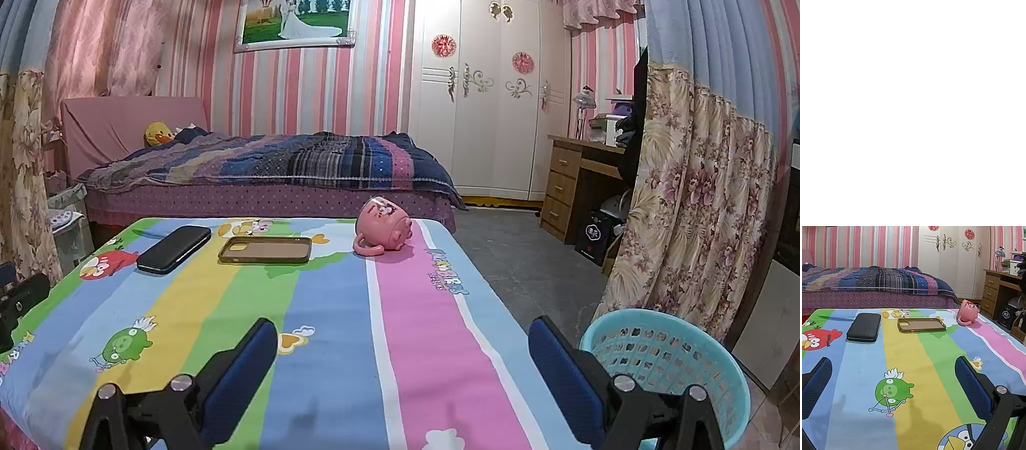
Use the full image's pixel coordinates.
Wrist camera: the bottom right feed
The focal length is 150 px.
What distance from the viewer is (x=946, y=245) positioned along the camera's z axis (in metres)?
2.290

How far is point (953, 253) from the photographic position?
93.68 inches

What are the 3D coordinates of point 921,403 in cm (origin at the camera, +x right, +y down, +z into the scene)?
(1.4, 10.7, 22.8)

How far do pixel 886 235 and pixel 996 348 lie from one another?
10.117 ft

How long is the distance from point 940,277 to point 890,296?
5.663 ft

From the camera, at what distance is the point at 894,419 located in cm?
19.7

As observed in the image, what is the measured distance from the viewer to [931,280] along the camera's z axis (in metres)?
1.295

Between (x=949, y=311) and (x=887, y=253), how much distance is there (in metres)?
2.705

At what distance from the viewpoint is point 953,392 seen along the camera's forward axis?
0.252m

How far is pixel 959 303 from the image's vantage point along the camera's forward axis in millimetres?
1294

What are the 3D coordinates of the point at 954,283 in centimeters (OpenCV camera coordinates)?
(80.6, -101.0, 265.2)

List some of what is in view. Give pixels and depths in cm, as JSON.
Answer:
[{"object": "striped cartoon cloth", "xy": [917, 356], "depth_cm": 34.0}]

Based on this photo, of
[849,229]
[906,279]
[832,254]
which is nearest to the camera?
[906,279]

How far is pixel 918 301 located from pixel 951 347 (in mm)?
893

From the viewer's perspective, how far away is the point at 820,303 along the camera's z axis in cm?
106.9

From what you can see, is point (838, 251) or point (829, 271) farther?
point (838, 251)

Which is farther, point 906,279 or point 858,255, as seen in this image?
point 858,255

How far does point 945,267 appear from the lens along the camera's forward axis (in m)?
2.476
